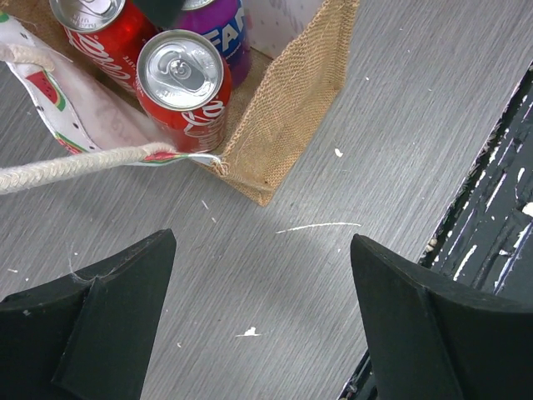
> left or right of the gripper, the red can at (x=183, y=83)?
left
> From where this photo was taken, how far away is the red can at (x=183, y=83) (m)? Just the number.
0.206
